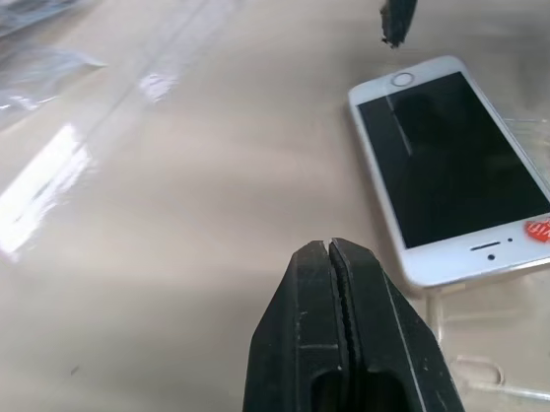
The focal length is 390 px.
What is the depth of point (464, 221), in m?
0.134
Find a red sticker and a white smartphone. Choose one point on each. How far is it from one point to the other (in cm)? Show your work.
Red sticker: at (546, 231), depth ~ 12.5 cm
White smartphone: at (472, 214), depth ~ 13.5 cm
Difference across the image ~ 2.1 cm
Depth difference = 13.5 - 12.5 = 1.0 cm
Straight-line distance = sqrt(difference across the image**2 + depth difference**2) = sqrt(2.1**2 + 1.0**2) = 2.3 cm
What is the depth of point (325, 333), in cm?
6.3
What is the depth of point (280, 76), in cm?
21.8
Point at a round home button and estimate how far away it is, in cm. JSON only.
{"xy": [402, 79], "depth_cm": 18.8}
